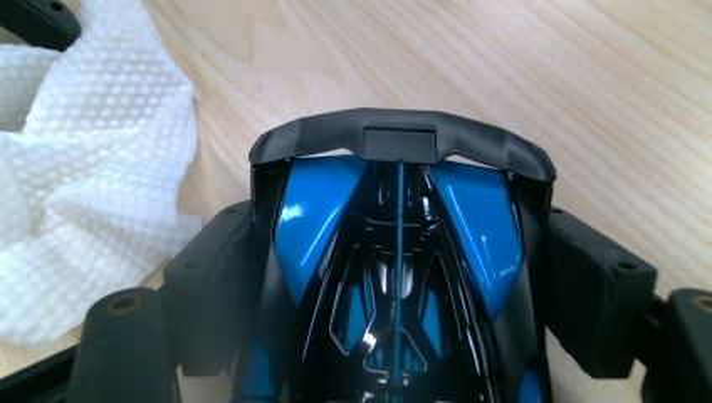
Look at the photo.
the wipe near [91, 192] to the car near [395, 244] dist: 3.5 inches
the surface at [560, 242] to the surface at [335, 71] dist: 3.9 inches
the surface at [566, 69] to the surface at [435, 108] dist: 2.1 inches
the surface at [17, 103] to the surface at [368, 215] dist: 5.2 inches
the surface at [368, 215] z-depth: 2.9 inches
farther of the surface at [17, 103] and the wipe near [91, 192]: the surface at [17, 103]
